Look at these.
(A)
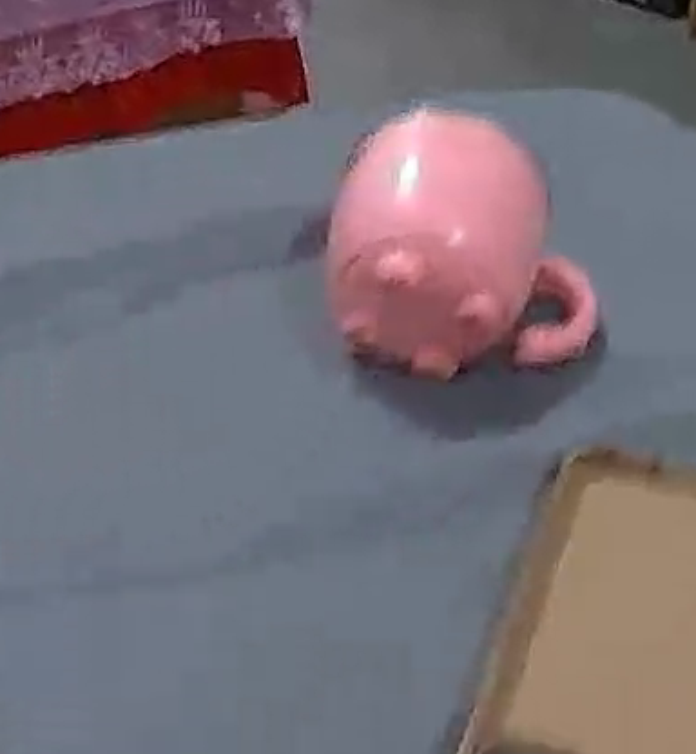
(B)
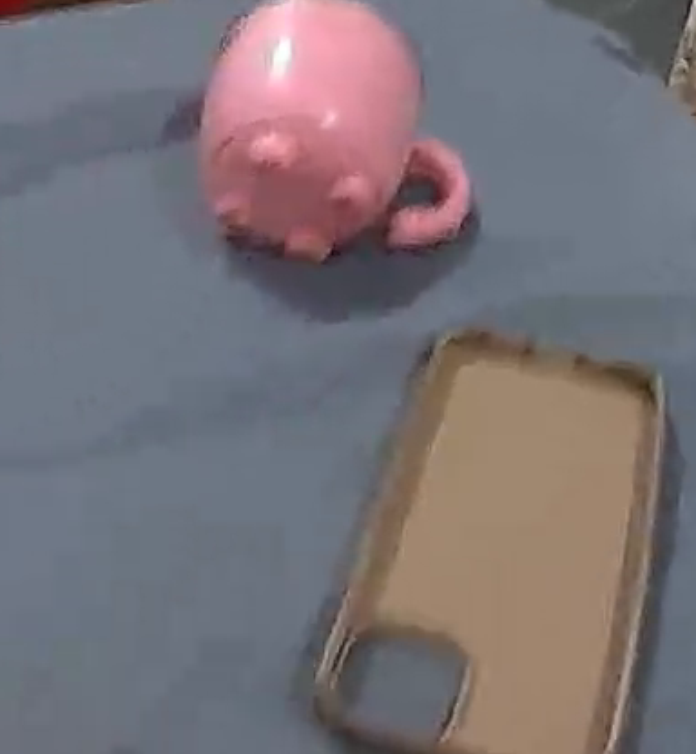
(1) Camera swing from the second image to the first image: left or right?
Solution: left
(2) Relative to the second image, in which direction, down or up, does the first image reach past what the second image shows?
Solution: up
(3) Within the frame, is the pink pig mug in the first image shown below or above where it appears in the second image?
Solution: below
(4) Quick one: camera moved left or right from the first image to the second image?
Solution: right
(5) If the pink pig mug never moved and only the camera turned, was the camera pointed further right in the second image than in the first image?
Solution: yes
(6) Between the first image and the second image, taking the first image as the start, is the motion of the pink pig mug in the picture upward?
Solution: yes
